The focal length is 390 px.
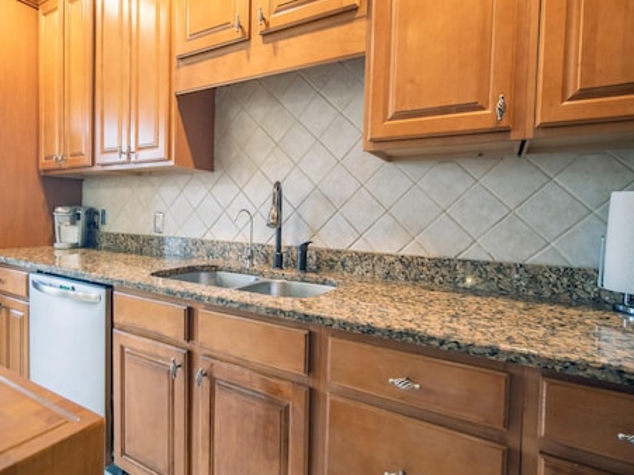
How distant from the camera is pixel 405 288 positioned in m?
1.48

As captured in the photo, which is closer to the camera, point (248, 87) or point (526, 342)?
point (526, 342)

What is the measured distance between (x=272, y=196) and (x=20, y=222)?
1731 mm

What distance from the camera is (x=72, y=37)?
211cm

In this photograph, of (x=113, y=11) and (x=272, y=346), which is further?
(x=113, y=11)

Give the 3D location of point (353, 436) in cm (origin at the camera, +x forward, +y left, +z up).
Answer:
(108, -9, -54)

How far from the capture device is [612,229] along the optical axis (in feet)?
3.95

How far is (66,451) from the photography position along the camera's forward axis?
1.48 feet

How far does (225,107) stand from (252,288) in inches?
38.9

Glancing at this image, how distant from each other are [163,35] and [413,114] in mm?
1285

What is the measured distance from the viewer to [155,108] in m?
1.83

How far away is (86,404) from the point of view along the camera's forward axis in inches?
63.8

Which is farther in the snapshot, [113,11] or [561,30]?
[113,11]

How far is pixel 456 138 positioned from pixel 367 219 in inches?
21.5

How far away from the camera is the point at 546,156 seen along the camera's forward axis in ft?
4.65

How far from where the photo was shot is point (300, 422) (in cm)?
115

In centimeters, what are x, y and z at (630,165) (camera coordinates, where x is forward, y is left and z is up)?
(133, -97, 23)

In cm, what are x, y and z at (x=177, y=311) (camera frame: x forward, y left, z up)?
(135, 50, -26)

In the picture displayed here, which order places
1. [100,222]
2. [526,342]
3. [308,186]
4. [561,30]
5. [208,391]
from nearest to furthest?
[526,342] < [561,30] < [208,391] < [308,186] < [100,222]

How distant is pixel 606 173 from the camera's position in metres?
1.35

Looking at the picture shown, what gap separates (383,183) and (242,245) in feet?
2.55

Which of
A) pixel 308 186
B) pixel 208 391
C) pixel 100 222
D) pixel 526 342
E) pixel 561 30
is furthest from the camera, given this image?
pixel 100 222

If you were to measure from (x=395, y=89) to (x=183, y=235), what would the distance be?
56.3 inches
